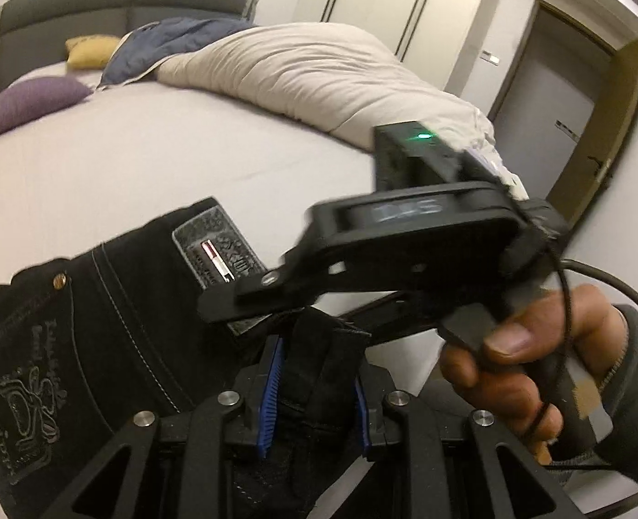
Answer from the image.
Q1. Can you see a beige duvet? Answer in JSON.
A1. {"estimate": true}

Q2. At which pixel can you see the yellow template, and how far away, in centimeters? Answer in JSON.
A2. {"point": null, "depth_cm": null}

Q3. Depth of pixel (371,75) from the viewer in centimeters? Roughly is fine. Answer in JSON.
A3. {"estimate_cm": 64}

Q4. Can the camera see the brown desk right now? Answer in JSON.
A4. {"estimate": false}

